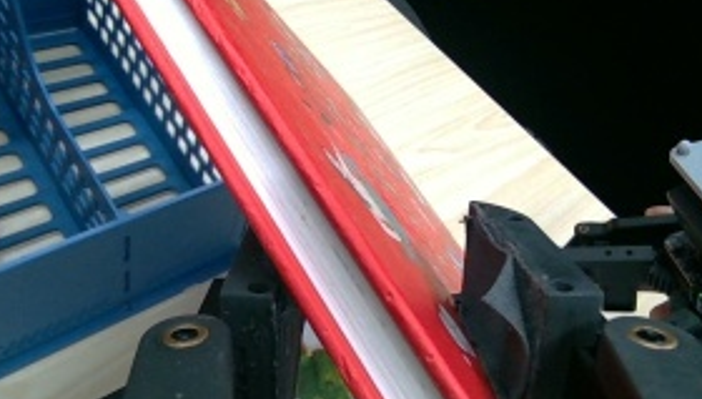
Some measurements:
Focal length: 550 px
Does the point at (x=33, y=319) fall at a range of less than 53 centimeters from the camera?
yes
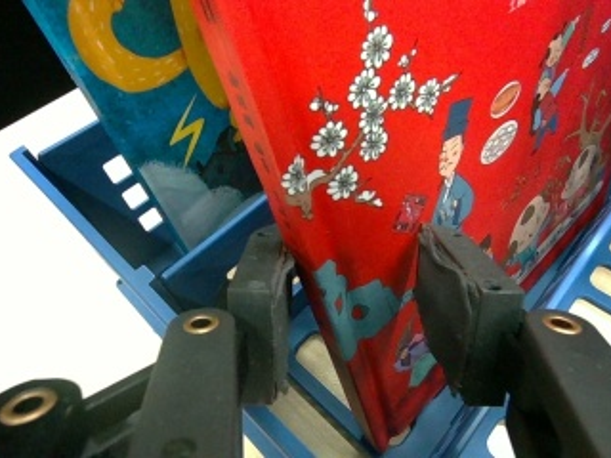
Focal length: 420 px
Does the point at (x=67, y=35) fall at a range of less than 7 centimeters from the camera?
no
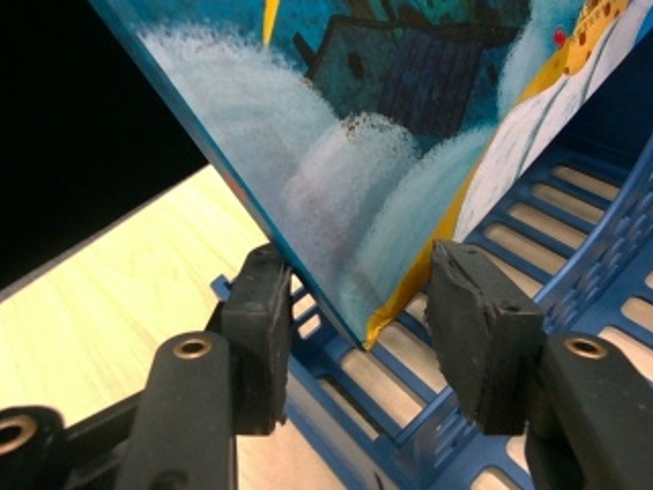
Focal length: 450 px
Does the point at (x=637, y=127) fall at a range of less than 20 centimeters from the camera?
no
